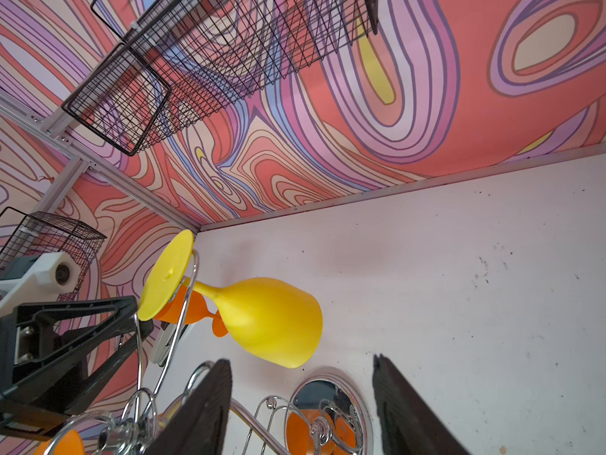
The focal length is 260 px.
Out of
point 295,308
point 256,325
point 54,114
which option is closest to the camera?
point 256,325

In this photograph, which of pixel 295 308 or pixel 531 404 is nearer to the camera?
pixel 295 308

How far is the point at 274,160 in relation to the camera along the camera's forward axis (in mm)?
602

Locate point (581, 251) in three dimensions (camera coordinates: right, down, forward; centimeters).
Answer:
(38.0, 3.1, 35.7)

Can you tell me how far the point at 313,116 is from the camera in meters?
0.489

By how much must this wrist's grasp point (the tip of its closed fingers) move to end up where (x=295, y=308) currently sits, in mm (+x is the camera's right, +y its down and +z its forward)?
(-5, 25, 161)

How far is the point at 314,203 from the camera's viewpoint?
687 mm

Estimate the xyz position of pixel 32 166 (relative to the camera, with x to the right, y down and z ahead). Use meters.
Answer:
(-0.656, -0.139, 0.598)

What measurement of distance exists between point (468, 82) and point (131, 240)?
898 mm

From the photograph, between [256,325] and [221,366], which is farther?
[256,325]

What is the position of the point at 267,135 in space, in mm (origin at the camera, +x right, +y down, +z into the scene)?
(-78, -185, 548)

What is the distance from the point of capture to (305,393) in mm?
439

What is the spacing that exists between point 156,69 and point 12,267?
0.389 metres

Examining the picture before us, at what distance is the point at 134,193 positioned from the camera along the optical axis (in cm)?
77.5

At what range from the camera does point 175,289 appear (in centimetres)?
18.3

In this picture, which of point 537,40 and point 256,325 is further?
point 537,40

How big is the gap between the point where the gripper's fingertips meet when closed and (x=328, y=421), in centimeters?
38.5

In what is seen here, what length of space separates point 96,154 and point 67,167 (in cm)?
7.6

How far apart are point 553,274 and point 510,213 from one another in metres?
0.104

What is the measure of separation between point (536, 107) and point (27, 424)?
67.1 cm

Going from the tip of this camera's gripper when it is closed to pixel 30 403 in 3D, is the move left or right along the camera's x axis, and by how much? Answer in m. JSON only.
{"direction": "left", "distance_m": 0.182}

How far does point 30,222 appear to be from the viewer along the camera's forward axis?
56.2cm

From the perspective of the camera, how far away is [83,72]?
49.1cm

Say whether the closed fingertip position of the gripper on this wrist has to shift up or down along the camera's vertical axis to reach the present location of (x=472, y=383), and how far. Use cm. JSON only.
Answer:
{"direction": "down", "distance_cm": 14.6}

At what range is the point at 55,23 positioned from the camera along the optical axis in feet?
1.393

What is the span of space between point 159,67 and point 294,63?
0.257m

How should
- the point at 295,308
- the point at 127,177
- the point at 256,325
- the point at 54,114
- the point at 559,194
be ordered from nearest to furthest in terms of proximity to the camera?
1. the point at 256,325
2. the point at 295,308
3. the point at 559,194
4. the point at 54,114
5. the point at 127,177
